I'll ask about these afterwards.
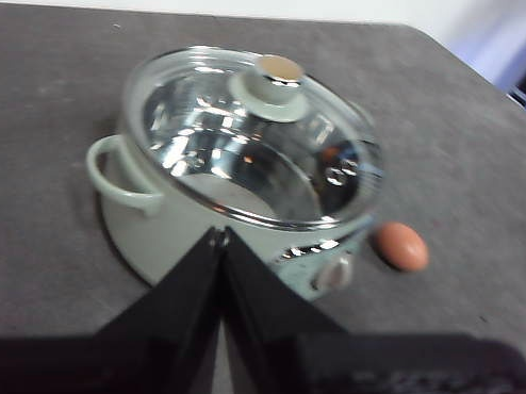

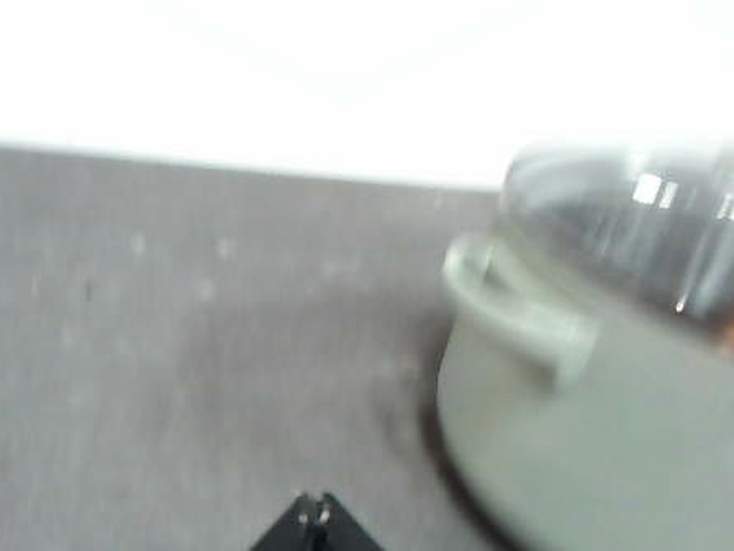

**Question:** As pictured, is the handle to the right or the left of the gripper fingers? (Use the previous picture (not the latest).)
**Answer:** left

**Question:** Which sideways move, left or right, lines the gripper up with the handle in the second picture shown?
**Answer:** right

